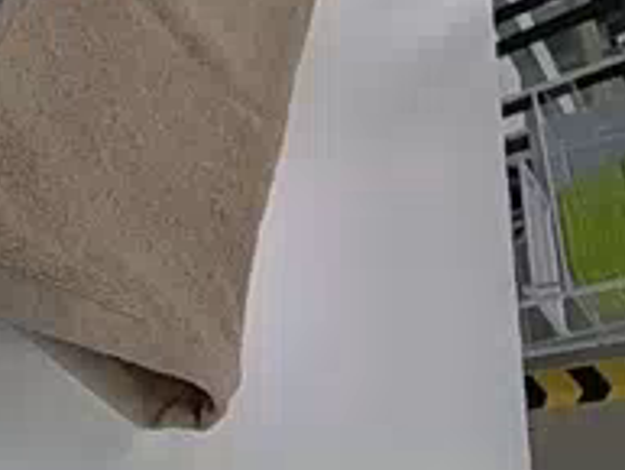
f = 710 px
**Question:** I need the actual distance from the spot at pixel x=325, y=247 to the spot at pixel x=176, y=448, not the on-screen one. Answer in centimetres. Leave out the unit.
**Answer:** 18.8

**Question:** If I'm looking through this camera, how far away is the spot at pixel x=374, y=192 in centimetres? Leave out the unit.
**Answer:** 53.1

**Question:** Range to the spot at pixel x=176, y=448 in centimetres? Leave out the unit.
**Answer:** 28.4

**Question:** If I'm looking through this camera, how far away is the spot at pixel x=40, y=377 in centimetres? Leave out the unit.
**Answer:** 23.6

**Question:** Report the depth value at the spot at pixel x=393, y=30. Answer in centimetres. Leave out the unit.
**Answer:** 67.6

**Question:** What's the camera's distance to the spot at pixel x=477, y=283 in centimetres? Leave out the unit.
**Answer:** 66.7

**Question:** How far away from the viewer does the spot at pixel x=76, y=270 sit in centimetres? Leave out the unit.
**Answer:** 24.6

